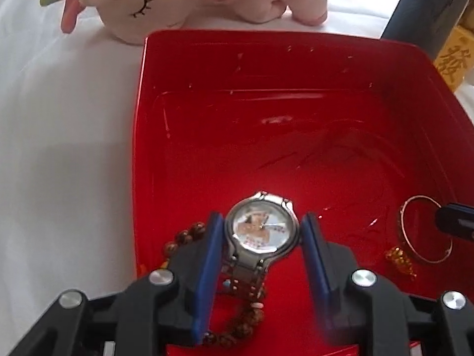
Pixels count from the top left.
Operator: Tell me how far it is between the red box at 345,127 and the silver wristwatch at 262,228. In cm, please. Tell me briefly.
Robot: My estimate is 18.3 cm.
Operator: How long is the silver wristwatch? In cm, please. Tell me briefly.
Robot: around 3.9 cm
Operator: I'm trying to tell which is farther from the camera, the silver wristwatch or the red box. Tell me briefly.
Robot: It's the red box.
